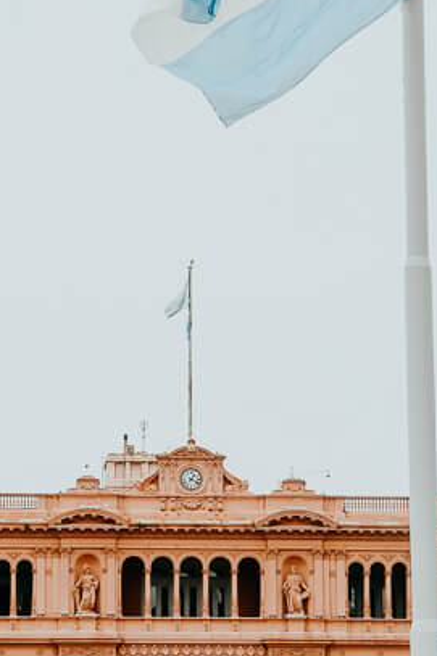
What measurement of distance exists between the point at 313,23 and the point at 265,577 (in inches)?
1762

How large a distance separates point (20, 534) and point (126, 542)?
3812mm

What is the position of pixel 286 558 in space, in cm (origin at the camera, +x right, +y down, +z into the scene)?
(242, 827, 7065)

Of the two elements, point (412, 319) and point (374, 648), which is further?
point (374, 648)

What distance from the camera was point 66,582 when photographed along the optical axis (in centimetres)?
6963

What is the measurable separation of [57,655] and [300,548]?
9.43 metres

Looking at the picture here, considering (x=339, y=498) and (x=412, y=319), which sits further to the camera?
(x=339, y=498)

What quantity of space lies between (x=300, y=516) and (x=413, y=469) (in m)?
40.9

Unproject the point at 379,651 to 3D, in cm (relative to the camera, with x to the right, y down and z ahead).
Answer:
(571, 1149, 7002)

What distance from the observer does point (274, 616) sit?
2756 inches

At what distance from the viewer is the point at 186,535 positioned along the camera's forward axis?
70.4 meters

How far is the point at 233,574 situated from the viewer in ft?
231

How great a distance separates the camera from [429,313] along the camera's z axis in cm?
2967

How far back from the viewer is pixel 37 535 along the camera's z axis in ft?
230

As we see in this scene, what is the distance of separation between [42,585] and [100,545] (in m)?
2.50

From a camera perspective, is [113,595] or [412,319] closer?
[412,319]

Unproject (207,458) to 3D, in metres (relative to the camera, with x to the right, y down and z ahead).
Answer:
(-0.41, 4.71, 70.92)

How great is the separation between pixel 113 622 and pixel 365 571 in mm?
9223

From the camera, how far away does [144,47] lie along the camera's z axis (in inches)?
1112

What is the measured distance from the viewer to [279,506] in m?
70.5

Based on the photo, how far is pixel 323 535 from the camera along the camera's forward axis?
231 ft
